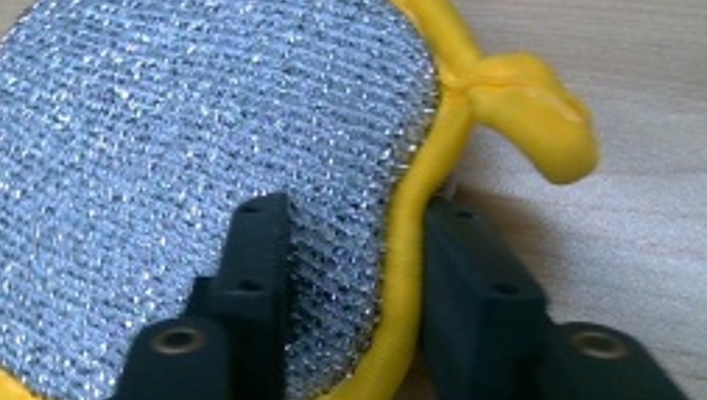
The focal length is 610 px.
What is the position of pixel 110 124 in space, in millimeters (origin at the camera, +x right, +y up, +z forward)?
(-40, 12, 97)

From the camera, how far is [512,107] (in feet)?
0.300

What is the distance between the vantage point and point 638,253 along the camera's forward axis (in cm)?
11.5

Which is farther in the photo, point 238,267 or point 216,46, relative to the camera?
point 216,46

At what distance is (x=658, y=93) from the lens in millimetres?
125

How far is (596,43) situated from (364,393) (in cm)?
8.9

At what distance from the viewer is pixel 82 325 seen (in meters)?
0.090

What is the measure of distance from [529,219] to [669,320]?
0.097 feet

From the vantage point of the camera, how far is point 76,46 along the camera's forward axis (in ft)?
0.332

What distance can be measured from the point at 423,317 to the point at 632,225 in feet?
0.168

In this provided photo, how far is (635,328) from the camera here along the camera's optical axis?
111 mm

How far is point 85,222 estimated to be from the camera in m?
0.093

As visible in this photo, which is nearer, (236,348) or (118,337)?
(236,348)

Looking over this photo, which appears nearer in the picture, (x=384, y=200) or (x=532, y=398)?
(x=532, y=398)

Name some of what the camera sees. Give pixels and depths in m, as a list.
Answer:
- sponge (188,155): 0.094 m

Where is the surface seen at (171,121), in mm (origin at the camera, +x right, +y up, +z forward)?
(-29, 12, 95)

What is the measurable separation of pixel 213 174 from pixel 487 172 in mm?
60

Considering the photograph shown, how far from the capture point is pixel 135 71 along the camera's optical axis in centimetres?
9.8
